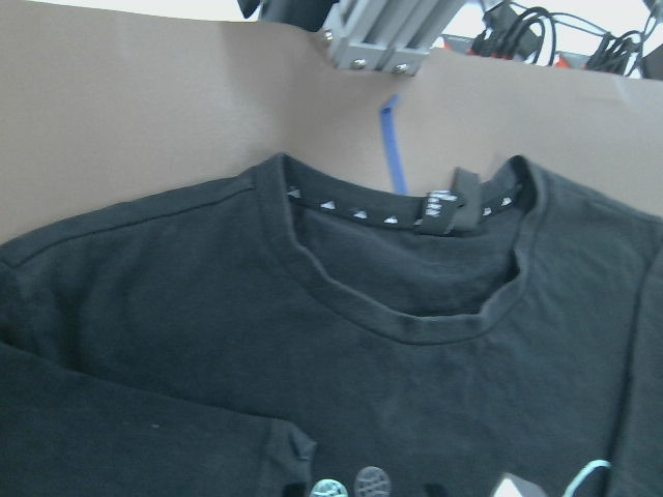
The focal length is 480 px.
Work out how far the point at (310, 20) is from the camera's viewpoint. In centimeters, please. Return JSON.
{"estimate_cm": 32.8}
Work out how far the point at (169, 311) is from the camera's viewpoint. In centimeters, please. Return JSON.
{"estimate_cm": 22.8}
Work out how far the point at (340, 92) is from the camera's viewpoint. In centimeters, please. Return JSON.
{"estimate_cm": 31.6}
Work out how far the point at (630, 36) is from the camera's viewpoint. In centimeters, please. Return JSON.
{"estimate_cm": 55.6}
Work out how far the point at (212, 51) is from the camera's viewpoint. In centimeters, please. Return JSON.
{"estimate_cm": 29.0}
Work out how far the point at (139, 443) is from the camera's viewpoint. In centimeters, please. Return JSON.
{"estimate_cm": 20.5}
